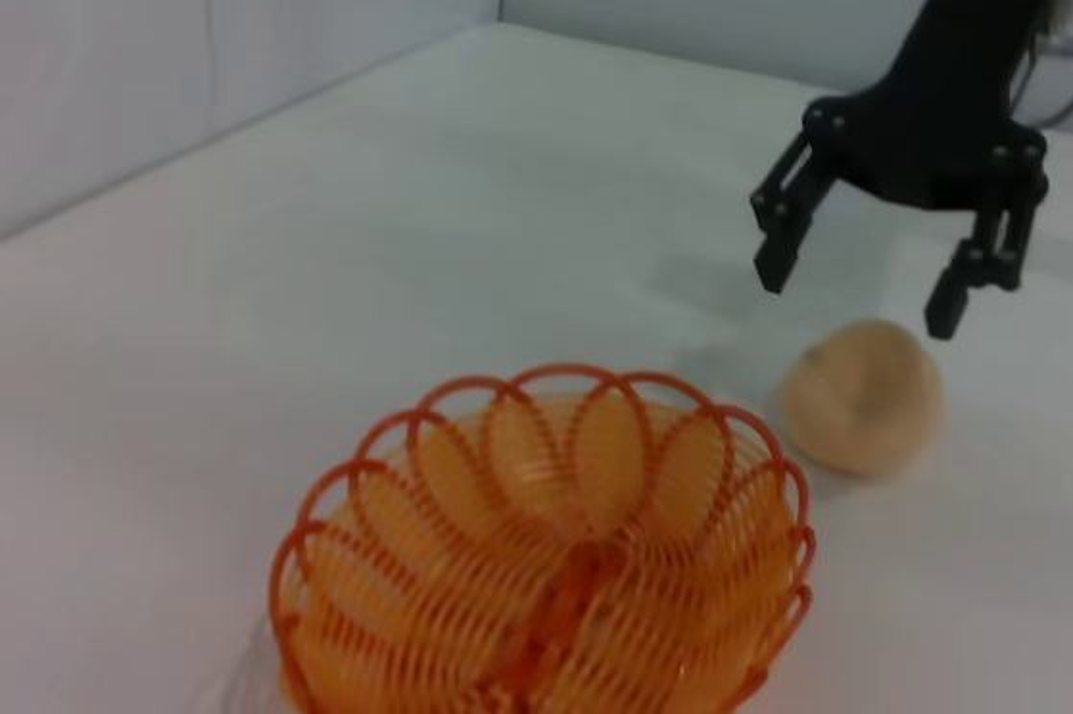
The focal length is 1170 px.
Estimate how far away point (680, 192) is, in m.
0.69
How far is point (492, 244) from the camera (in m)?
0.60
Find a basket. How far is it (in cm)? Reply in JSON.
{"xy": [546, 557], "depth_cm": 38.3}
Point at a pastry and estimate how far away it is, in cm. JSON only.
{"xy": [862, 396], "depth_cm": 44.8}
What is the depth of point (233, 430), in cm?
42.7
